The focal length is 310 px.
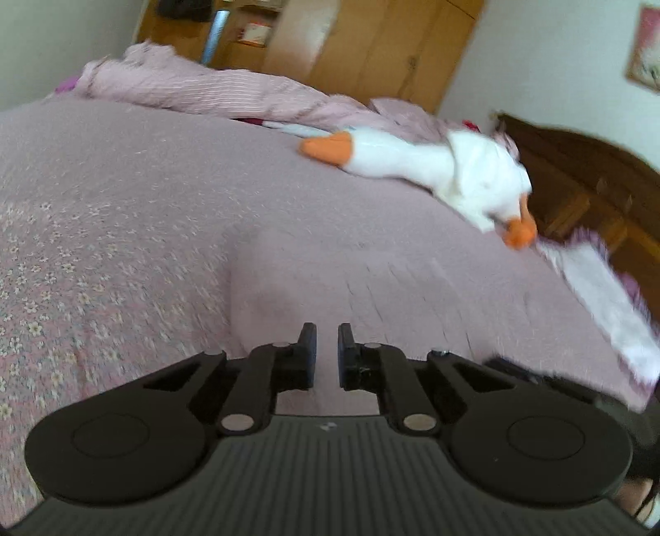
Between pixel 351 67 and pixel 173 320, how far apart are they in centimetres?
282.2

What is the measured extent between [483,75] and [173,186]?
2.790 m

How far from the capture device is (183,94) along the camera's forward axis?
680 mm

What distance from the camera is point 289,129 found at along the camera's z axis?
0.876m

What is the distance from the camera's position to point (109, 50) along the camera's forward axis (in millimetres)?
1923

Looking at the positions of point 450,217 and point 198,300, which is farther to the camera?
point 450,217

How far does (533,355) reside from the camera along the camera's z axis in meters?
0.360

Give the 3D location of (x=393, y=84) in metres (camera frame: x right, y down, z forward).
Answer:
(0.602, -1.653, 2.535)

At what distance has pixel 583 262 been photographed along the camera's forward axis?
0.876 meters

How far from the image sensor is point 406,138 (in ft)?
3.401

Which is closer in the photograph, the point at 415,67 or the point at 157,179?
the point at 157,179

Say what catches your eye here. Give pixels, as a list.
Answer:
- garment (371,297)

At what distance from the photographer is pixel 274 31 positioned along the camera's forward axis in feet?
6.925

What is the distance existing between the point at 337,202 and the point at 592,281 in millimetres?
925

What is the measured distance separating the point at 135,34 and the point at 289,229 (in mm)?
3694

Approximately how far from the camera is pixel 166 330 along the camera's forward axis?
0.671 feet

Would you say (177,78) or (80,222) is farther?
(177,78)

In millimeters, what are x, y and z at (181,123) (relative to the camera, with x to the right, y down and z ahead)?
(-335, -310, 598)
